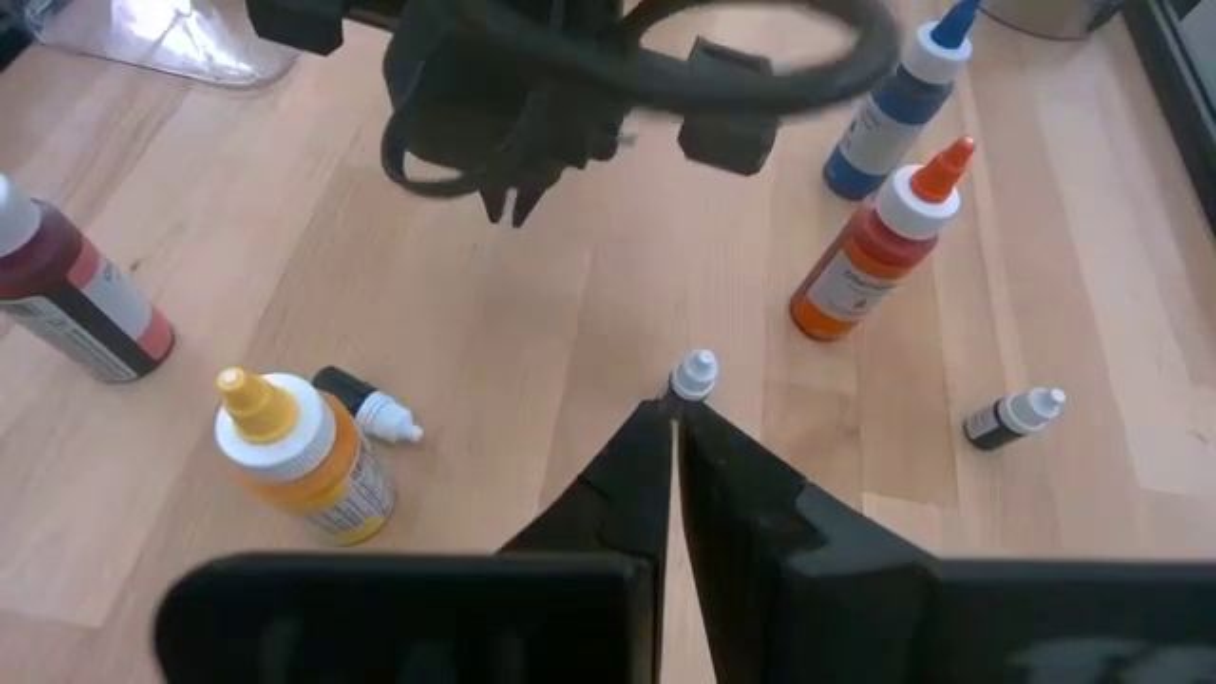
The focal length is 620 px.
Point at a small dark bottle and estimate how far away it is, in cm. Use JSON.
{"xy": [1023, 411], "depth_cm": 26.7}
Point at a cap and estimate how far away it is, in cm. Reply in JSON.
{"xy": [694, 377], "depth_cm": 25.0}
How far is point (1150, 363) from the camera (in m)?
0.333
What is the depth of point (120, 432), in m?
0.245
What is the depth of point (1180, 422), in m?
0.317
